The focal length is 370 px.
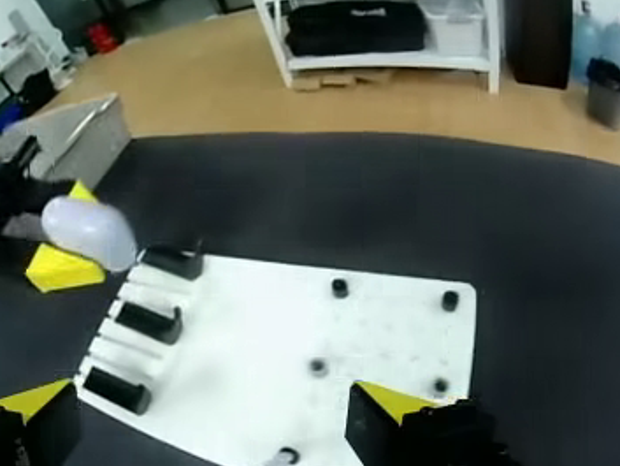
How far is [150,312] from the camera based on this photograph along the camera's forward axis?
262mm

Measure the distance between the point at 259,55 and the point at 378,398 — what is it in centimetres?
264.8

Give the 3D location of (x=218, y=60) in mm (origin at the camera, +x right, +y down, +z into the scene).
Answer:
(-618, -1291, 2499)

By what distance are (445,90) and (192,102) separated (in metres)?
1.489

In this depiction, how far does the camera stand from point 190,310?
283 mm

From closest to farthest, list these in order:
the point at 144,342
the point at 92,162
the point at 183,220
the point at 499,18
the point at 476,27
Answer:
the point at 144,342
the point at 183,220
the point at 92,162
the point at 476,27
the point at 499,18

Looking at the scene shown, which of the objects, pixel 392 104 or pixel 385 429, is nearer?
pixel 385 429

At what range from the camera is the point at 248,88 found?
6.854 feet

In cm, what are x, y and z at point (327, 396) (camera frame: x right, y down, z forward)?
(1.5, 10.3, 22.2)

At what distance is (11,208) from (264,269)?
19.8 cm

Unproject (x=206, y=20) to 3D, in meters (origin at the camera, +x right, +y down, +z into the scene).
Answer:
(-0.968, -2.278, 3.374)

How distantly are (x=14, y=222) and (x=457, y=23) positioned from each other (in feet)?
6.085

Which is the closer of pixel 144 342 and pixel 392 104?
pixel 144 342

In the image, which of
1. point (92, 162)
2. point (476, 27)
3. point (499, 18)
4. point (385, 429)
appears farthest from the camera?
point (499, 18)

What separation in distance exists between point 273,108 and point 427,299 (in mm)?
1804

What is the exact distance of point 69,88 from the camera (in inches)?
129.77

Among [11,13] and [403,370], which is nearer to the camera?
[403,370]

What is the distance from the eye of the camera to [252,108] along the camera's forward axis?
194.2cm

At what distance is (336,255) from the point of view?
0.299 meters

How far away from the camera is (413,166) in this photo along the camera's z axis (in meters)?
0.347

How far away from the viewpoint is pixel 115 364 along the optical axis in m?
0.261

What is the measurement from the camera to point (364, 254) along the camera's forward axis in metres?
0.294

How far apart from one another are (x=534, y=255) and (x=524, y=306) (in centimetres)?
4.8
